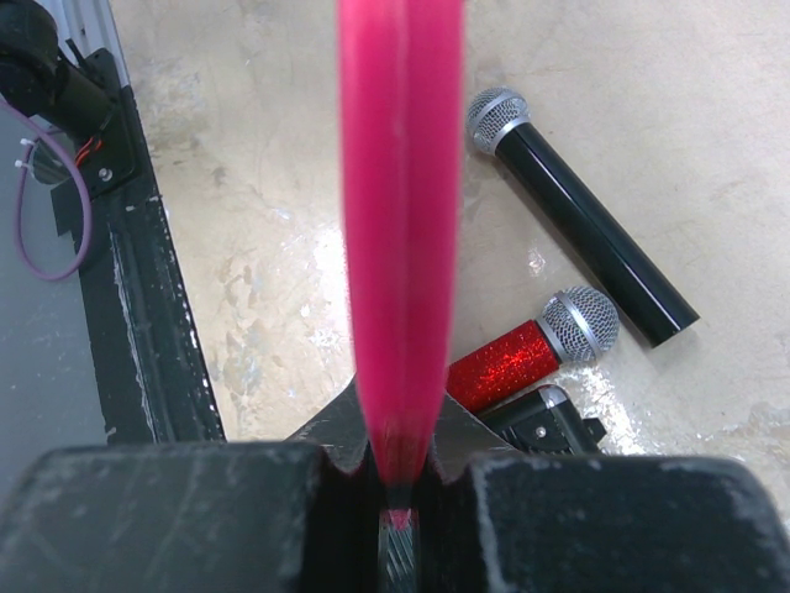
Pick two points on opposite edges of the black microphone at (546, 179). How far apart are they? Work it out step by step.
Actual size ≈ 22.3 cm
Opposite edges: (478, 95), (672, 335)
Apparent size = √((672 - 478)² + (335 - 95)²) = 309 px
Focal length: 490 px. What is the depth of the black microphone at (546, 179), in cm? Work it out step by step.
Distance from the camera = focal length · actual size / apparent size = 490 · 22.3 / 309 = 35.4 cm
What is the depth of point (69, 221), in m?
0.523
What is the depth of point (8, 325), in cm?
51.1
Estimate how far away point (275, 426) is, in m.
0.399
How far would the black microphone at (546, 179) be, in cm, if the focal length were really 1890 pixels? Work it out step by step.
Distance from the camera = focal length · actual size / apparent size = 1890 · 22.3 / 309 = 136.4 cm
